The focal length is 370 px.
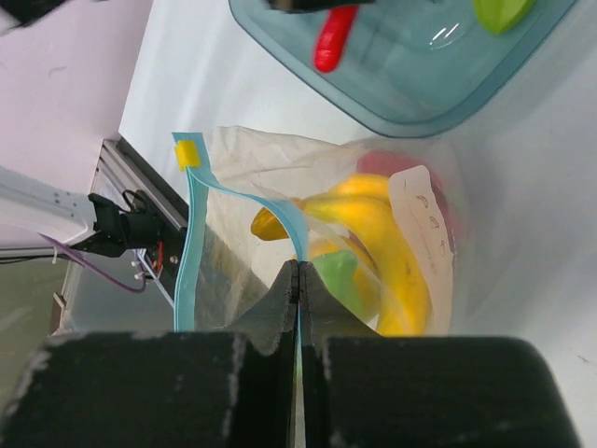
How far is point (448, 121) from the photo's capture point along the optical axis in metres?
0.277

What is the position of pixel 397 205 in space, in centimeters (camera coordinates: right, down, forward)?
(5.8, -1.3, 22.4)

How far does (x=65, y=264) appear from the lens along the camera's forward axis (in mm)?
984

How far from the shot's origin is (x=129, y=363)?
0.033m

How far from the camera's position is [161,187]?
66.9cm

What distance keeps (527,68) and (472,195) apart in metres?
0.113

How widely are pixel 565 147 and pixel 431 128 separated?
10.9 cm

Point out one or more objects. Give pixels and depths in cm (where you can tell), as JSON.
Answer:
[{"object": "green vegetable", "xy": [338, 274]}, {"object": "yellow banana", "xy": [392, 253], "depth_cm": 21.9}, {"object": "tray", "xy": [410, 84], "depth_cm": 36.6}]

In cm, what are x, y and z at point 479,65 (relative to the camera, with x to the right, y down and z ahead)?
(16.0, -14.5, 32.5)

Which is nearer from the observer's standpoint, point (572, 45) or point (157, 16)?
point (572, 45)

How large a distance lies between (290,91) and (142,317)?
1.694ft

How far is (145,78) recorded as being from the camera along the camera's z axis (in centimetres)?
70.2

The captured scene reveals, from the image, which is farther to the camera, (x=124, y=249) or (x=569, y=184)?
(x=124, y=249)

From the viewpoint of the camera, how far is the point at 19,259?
0.809 meters

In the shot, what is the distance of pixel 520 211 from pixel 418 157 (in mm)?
106

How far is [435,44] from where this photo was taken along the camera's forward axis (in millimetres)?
350

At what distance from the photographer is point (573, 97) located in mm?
283
